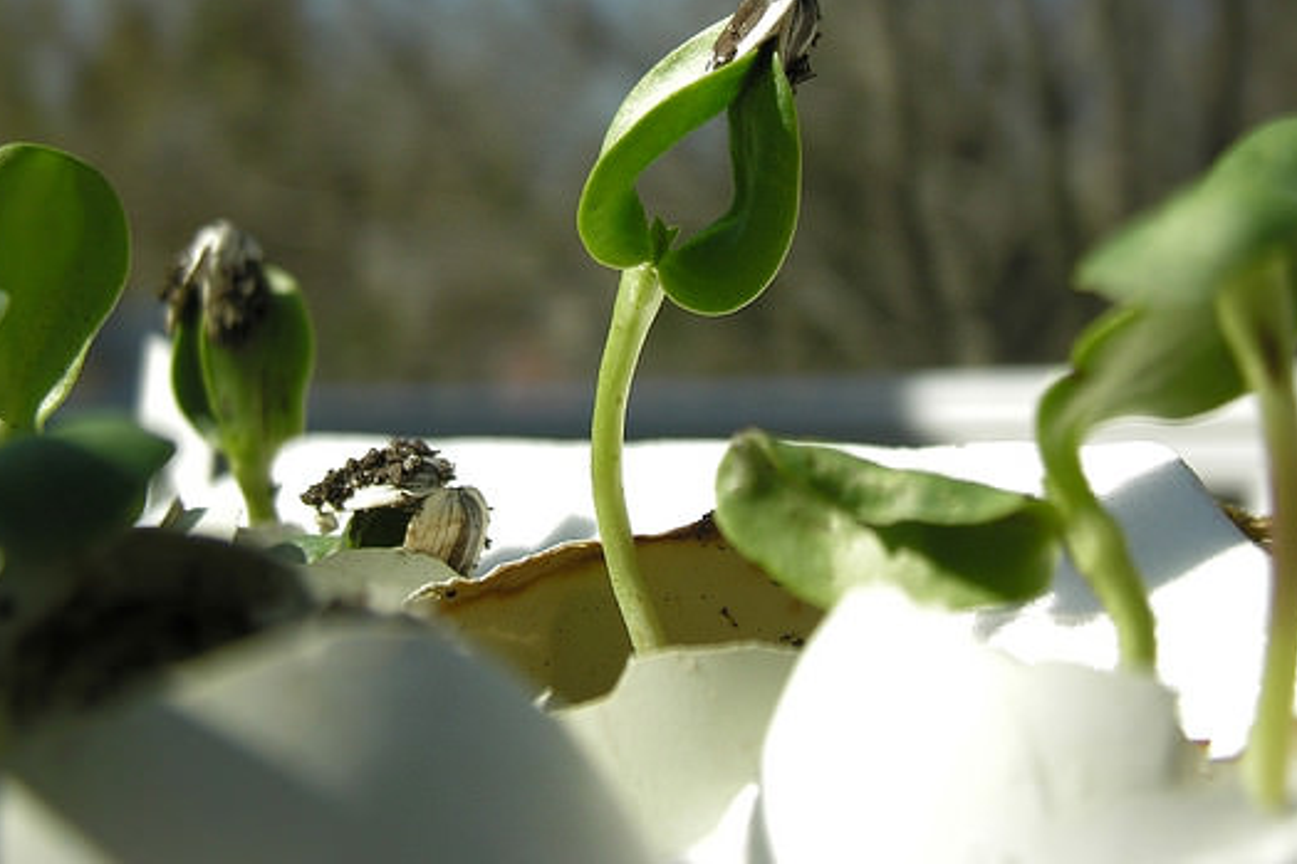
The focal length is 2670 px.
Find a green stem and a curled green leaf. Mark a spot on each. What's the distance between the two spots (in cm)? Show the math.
Green stem: pixel (1288, 521), depth ≈ 19.2 cm
Curled green leaf: pixel (879, 526), depth ≈ 21.4 cm
Difference in the image plane ≈ 2.7 cm
Depth difference = 21.4 - 19.2 = 2.2 cm
Total distance = √(difference in the image plane² + depth difference²) = √(2.7² + 2.2²) = 3.5 cm
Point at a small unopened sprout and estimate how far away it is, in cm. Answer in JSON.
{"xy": [711, 253], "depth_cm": 26.9}
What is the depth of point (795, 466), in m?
0.218
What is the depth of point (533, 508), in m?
0.344
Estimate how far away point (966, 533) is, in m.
0.211
